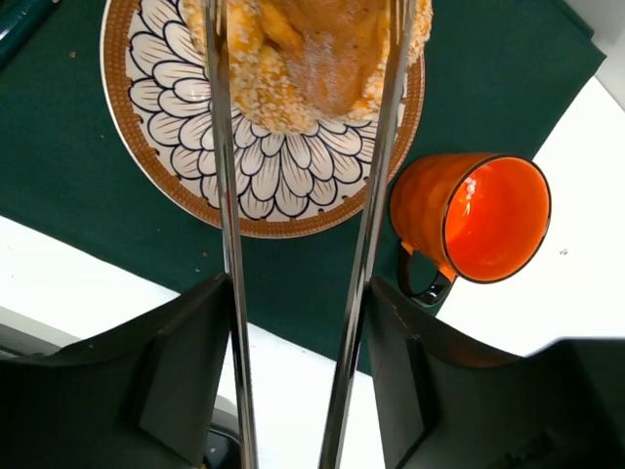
[request] How far does the camera sit from the plate @ (283, 191)?
[reply] The plate @ (283, 191) has a depth from the camera of 279 mm.
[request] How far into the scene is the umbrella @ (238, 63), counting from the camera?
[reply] I can't see the umbrella here.
[request] Give the depth of pixel (537, 46) relative to the camera.
[reply] Along the camera's viewing axis, pixel (537, 46) is 311 mm out.
[request] Which is the more faraway one, pixel (63, 342) or pixel (326, 392)?
[reply] Comparing how far pixel (63, 342) and pixel (326, 392) are from the camera, the farther is pixel (326, 392).
